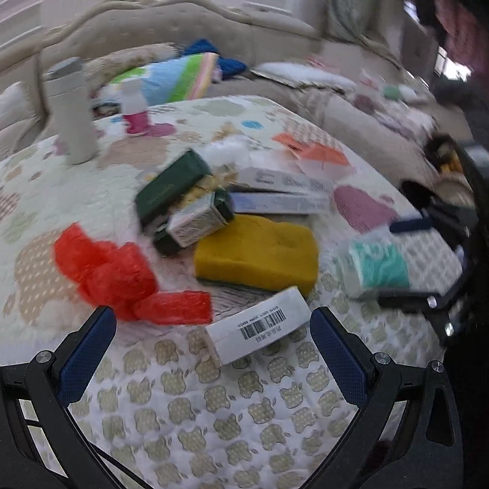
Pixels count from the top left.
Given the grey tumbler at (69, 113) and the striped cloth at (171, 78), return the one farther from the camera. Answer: The striped cloth.
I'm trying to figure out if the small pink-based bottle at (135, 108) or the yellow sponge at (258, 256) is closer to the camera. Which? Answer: The yellow sponge.
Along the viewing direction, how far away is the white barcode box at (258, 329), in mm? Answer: 136 millimetres.
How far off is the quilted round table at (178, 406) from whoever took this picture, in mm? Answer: 128 millimetres.
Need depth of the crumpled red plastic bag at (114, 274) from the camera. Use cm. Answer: 14.1 centimetres.
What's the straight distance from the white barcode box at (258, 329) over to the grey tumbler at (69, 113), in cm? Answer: 35.2 centimetres.
